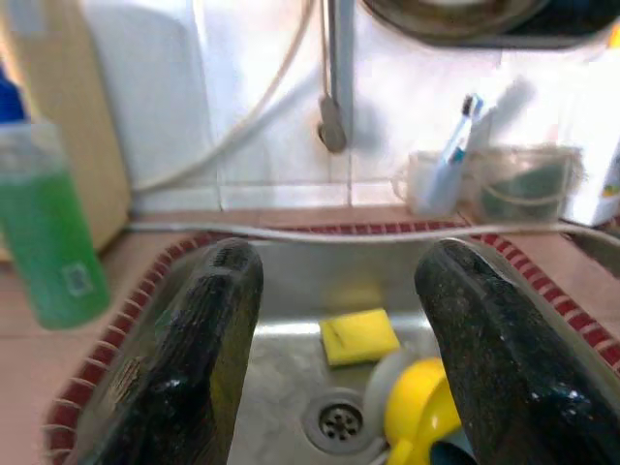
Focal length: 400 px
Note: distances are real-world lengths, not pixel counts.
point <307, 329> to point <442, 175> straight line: 0.271 m
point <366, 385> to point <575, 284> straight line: 0.252 m
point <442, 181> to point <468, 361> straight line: 0.448 m
